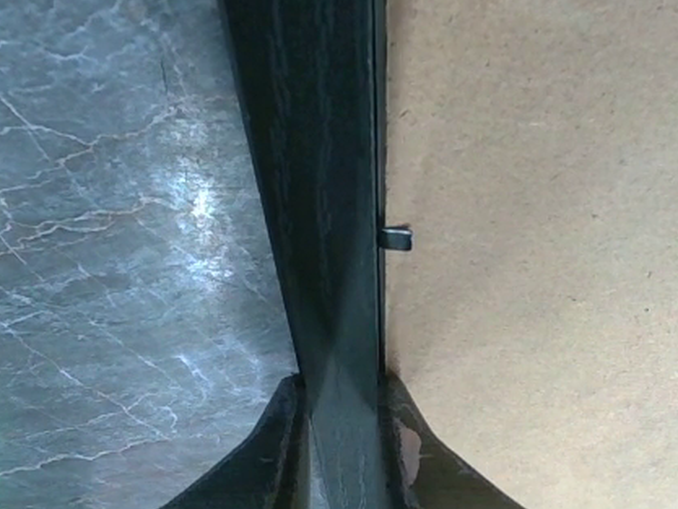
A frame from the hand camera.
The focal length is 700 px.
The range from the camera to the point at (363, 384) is fourteen centimetres.
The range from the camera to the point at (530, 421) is eighteen centimetres.
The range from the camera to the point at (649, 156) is eleven centimetres.
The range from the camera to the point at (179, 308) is fourteen centimetres.
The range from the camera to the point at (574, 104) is ten centimetres.
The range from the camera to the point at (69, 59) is nine centimetres.
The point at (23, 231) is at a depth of twelve centimetres.
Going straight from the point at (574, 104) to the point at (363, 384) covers seven centimetres.
